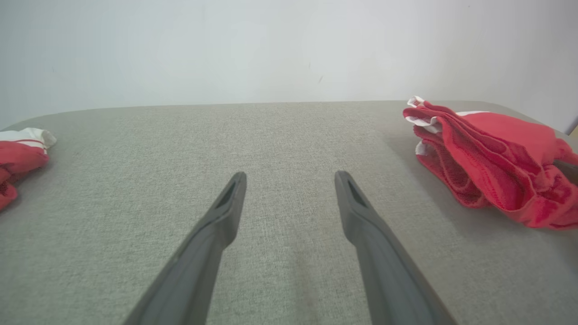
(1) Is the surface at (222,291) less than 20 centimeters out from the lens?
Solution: yes
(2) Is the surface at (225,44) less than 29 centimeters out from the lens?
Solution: no
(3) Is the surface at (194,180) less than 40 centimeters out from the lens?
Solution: yes
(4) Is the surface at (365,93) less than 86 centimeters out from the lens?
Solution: yes
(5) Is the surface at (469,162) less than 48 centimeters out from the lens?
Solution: yes
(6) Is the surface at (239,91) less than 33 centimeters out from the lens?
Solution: no
